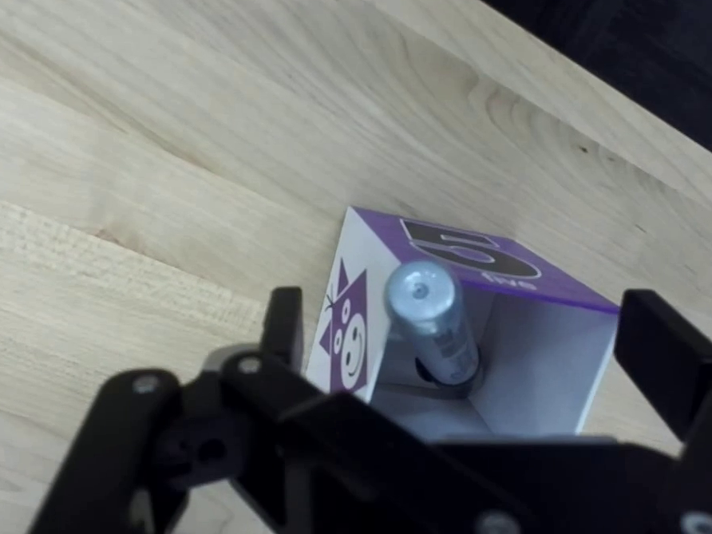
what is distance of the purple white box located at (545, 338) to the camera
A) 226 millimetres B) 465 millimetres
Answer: A
